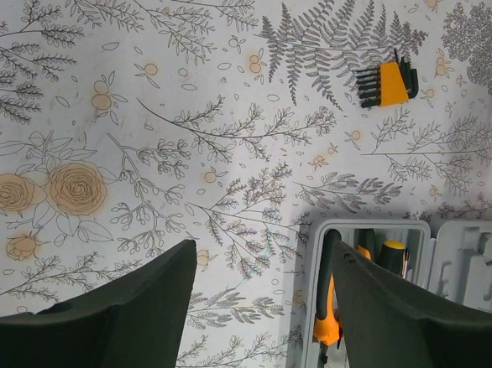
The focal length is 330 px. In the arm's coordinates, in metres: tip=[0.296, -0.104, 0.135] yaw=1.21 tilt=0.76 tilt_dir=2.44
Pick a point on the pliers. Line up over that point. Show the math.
Pliers: at (327, 329)
Going straight down, the gripper lands at: (218, 204)
Error right in the image ≈ 0.090 m
Error up in the image ≈ -0.114 m
Image right, in the arm's axes = (cos(yaw), sin(yaw)) = (cos(1.21), sin(1.21)) = (0.353, 0.936)
Image up, in the arm's axes = (-sin(yaw), cos(yaw)) = (-0.936, 0.353)
Move = error right × image right + error up × image up = 0.090 × (0.353, 0.936) + (-0.114) × (-0.936, 0.353) = (0.138, 0.044) m
Target = tip + move = (0.296, -0.104) + (0.138, 0.044) = (0.434, -0.060) m
Length of the move = √(0.138² + 0.044²) = 0.145 m
Lined up already (within 0.02 m)? 0.145 ≥ 0.02, so no
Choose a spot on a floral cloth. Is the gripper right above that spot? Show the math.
Floral cloth: at (164, 121)
Going straight down, the gripper lands at: (218, 204)
Error right in the image ≈ -0.039 m
Error up in the image ≈ 0.064 m
Image right, in the arm's axes = (cos(yaw), sin(yaw)) = (cos(1.21), sin(1.21)) = (0.353, 0.936)
Image up, in the arm's axes = (-sin(yaw), cos(yaw)) = (-0.936, 0.353)
Move = error right × image right + error up × image up = -0.039 × (0.353, 0.936) + 0.064 × (-0.936, 0.353) = (-0.074, -0.014) m
Target = tip + move = (0.296, -0.104) + (-0.074, -0.014) = (0.222, -0.118) m
Length of the move = √((-0.074)² + (-0.014)²) = 0.075 m
Lined up (within 0.02 m)? 0.075 ≥ 0.02, so no
